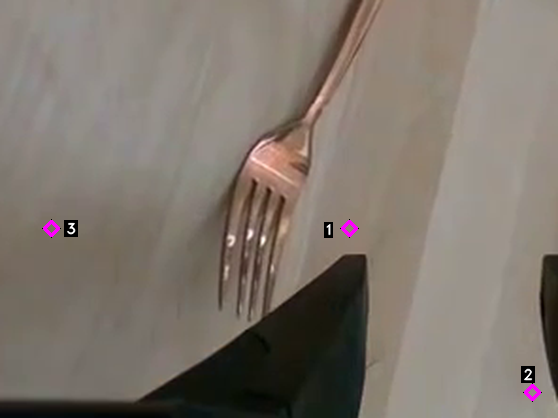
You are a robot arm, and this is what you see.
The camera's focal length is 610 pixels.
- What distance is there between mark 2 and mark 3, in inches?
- approximately 7.8 inches
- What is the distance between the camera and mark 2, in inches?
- approximately 9.9 inches
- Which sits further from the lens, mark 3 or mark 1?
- mark 1
